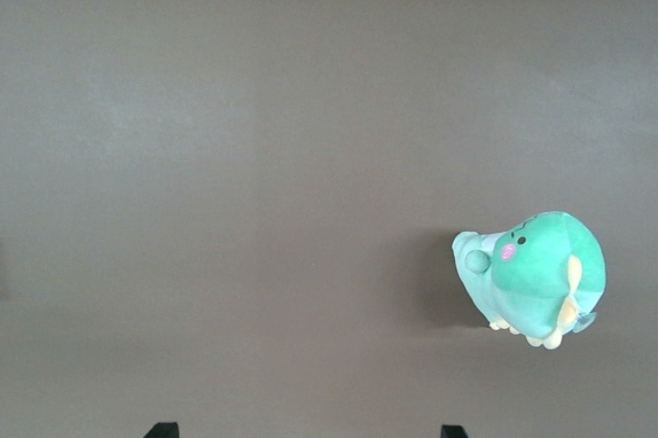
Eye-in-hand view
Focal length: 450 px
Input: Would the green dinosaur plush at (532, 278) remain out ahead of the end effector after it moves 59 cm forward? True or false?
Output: False
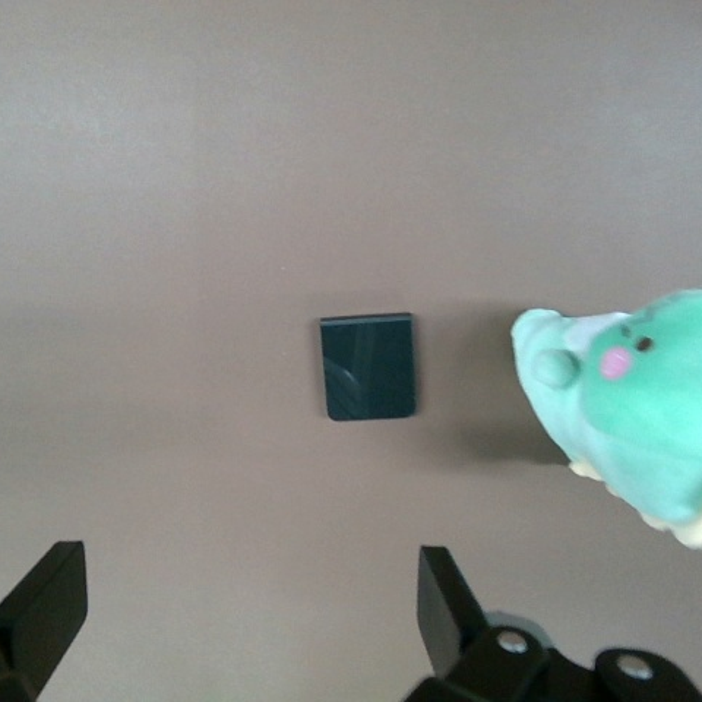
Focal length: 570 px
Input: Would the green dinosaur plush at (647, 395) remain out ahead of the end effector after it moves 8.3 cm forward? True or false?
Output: True
